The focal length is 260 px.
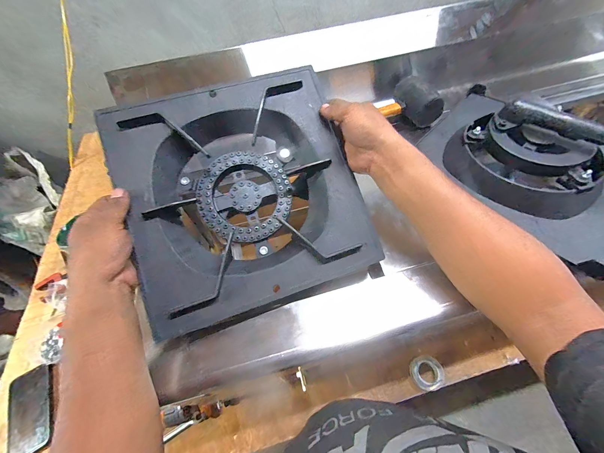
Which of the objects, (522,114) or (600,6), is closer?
(522,114)

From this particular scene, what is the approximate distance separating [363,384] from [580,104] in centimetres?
88.7

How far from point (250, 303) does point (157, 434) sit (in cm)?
15.9

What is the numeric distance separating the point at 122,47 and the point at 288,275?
106.0 cm

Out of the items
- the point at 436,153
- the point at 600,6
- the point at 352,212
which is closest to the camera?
the point at 352,212

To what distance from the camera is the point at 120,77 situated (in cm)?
43.4

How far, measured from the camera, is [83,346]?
0.791ft

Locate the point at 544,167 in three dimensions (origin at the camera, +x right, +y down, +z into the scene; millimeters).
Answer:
(333, -81, 356)

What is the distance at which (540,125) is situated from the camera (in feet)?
1.223

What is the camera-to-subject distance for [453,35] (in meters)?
0.497

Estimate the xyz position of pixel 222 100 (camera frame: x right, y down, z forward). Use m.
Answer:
(-0.109, -0.173, 0.356)

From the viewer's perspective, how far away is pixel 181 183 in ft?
1.171

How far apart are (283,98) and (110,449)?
16.90 inches

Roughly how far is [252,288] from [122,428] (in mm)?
177

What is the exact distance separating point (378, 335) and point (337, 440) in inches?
11.97

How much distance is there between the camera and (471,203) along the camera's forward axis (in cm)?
29.3

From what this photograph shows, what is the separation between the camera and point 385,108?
0.508 meters

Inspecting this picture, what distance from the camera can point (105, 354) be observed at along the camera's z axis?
9.95 inches

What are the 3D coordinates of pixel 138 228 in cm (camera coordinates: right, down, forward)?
(-19.6, 0.2, 31.1)

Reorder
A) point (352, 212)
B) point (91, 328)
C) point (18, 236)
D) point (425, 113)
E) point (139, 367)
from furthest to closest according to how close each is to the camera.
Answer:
point (18, 236) > point (425, 113) > point (352, 212) > point (139, 367) > point (91, 328)

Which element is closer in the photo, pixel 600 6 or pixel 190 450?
pixel 190 450

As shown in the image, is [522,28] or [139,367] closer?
[139,367]

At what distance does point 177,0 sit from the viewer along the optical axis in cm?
85.2
